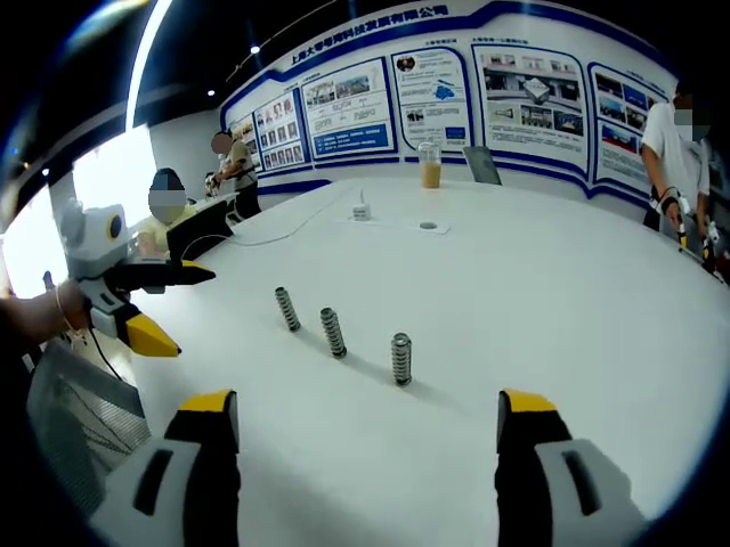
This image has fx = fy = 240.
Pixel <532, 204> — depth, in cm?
That's 61.8 cm.
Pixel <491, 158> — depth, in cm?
That's 115.0 cm.
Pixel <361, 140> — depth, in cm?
That's 226.7 cm.
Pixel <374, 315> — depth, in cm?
That's 28.8 cm.
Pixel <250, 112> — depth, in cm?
That's 278.8 cm.
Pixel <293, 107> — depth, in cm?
That's 239.7 cm.
